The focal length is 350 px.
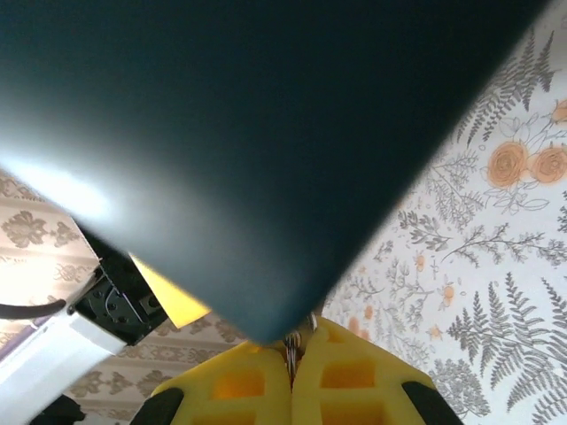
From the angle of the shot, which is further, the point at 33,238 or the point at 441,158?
the point at 33,238

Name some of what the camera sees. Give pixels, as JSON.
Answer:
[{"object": "key", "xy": [297, 340]}]

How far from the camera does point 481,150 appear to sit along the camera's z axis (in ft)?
1.064

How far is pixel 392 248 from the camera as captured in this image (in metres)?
0.454

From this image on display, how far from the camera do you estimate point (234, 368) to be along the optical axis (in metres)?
0.071

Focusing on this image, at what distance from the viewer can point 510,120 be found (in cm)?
29.6

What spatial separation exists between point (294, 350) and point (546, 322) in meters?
0.245

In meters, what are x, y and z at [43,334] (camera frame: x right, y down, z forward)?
(-0.186, 0.094, 0.262)

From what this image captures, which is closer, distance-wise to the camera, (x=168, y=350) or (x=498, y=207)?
(x=498, y=207)

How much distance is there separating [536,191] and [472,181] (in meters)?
0.071

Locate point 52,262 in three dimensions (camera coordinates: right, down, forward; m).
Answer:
(-0.434, 0.094, 0.637)

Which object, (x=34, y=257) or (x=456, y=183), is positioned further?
(x=34, y=257)

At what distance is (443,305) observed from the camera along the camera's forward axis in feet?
1.115

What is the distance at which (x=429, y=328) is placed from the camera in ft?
1.165

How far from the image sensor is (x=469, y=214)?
0.325 meters

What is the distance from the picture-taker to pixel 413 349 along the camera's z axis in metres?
0.376

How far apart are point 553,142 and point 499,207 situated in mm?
64

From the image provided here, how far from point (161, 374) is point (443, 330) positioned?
588mm
